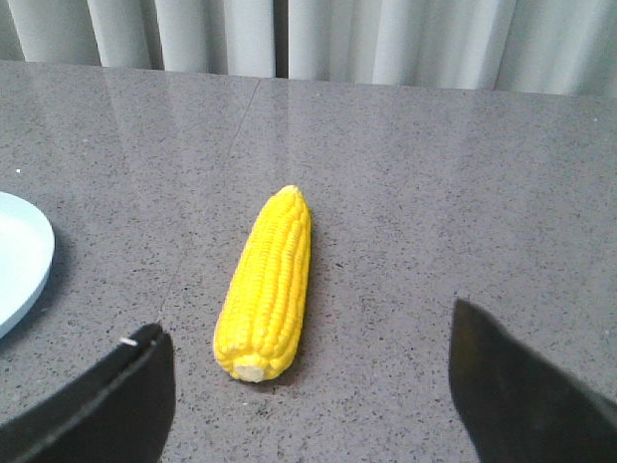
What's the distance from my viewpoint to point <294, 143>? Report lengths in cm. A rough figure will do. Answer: 53 cm
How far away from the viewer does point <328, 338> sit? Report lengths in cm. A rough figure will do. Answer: 33 cm
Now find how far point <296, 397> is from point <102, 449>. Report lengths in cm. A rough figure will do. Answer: 23 cm
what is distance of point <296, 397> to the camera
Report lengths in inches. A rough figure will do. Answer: 12 in
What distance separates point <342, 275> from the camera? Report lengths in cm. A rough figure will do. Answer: 38 cm
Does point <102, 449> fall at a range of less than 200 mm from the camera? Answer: Yes
